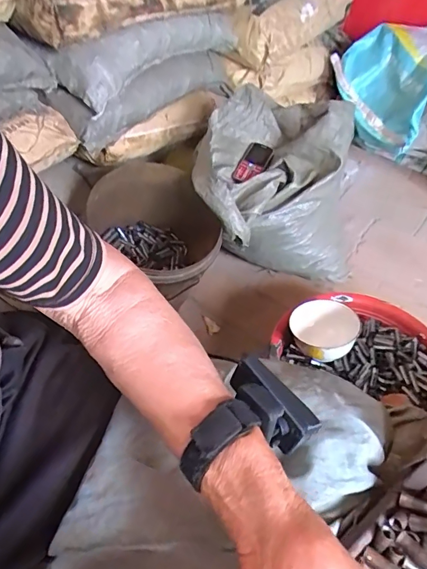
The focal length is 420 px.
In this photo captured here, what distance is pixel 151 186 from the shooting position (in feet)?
3.067

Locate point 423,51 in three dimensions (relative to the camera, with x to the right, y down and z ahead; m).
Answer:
(0.566, -0.629, 1.159)

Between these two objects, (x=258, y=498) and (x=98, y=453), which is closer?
(x=258, y=498)

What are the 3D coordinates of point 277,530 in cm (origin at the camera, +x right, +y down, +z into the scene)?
(3.5, 13.5, 23.0)

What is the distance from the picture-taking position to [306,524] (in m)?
0.233

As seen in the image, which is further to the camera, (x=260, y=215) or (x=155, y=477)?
(x=260, y=215)

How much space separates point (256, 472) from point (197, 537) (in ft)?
0.372

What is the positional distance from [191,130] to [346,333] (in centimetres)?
61.3

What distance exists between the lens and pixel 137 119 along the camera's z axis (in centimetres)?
90.9

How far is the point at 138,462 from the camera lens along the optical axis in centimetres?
35.7

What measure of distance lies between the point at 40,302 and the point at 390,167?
134.4 cm

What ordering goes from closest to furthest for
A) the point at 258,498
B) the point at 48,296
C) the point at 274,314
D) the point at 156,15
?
the point at 258,498
the point at 48,296
the point at 156,15
the point at 274,314

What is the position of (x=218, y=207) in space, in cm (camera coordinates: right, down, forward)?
(0.9, -14.5, 80.1)

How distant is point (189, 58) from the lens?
95.8 cm

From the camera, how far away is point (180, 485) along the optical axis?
34.9 centimetres

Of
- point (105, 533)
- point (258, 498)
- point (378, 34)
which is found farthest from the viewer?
point (378, 34)

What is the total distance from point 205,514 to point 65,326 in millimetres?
189

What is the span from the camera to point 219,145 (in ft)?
2.984

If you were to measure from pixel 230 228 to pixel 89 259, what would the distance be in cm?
52.0

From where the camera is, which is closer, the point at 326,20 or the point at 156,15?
the point at 156,15

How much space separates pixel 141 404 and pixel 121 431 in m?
0.078

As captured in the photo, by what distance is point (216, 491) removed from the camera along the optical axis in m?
0.263

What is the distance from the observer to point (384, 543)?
0.306 m
